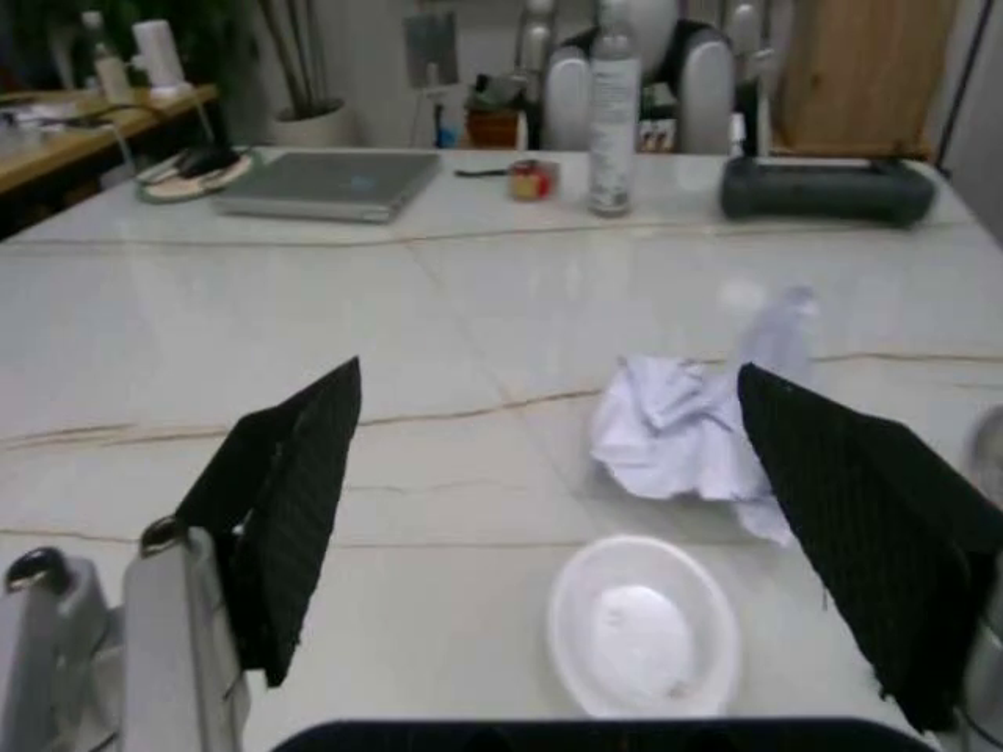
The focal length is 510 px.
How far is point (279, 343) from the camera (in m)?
0.51
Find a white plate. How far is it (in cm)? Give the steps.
Pixel: (643, 627)
Edges: (547, 626), (737, 626)
Size in the image = 737 - 547 = 190 px
Real size ≈ 9.8 cm
Depth = focal length · real size / size in the image = 510 · 9.8 / 190 = 26.3 cm
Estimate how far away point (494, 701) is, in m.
0.26
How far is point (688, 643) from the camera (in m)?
0.26
